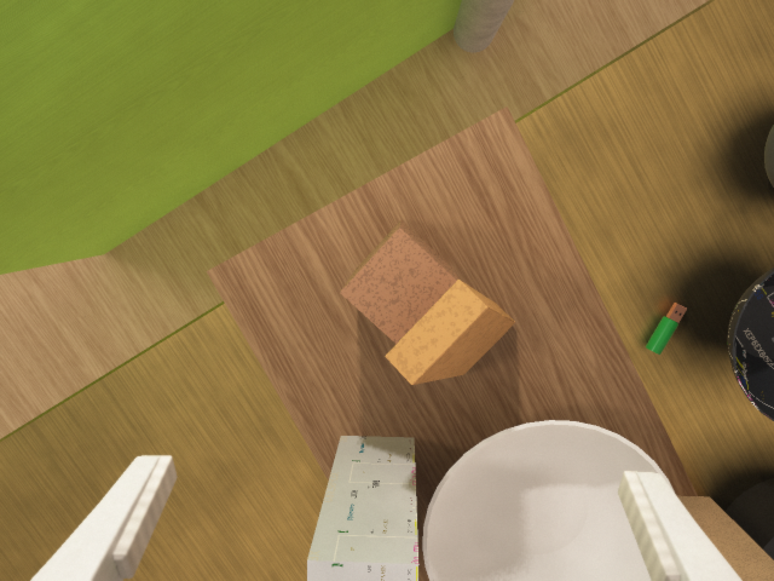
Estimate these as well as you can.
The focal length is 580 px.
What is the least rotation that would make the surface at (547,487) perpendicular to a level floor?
90 deg
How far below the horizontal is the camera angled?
81 deg
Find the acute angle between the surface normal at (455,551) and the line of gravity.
47 deg
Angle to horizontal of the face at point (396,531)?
90 deg
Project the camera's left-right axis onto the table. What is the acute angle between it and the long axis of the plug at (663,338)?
64 deg
